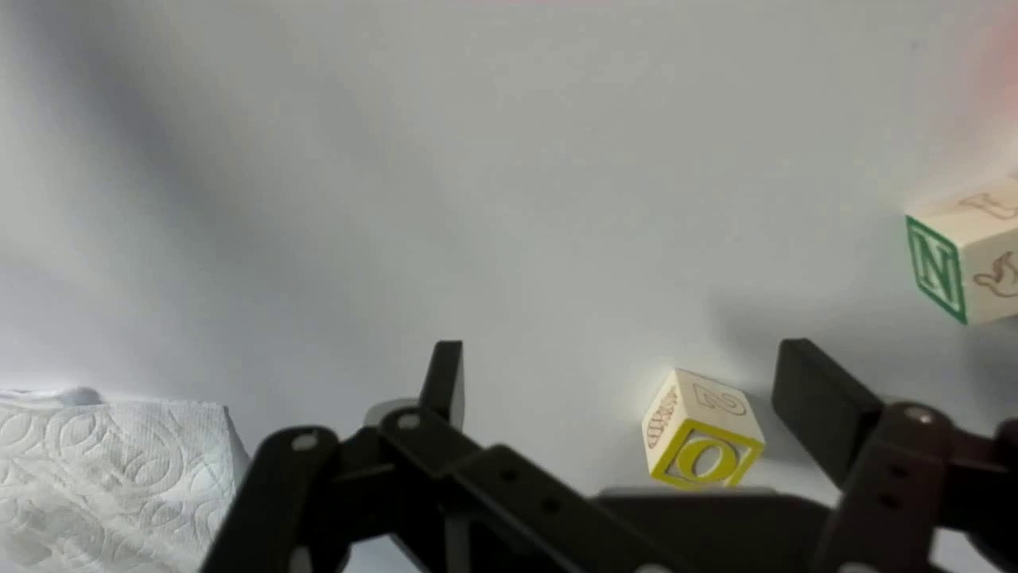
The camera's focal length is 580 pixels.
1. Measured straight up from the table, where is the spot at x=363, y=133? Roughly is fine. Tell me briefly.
Relative to the table, the height of the spot at x=363, y=133 is 0 inches.
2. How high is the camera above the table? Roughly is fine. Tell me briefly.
The camera is 7 inches above the table.
